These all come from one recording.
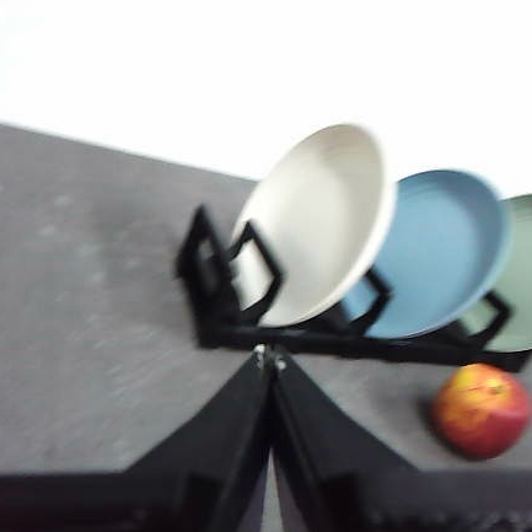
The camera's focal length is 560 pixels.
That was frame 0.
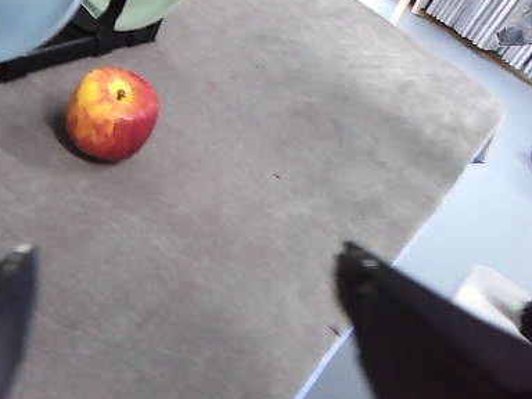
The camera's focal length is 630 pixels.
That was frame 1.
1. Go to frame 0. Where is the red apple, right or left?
right
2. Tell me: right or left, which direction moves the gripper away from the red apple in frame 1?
right
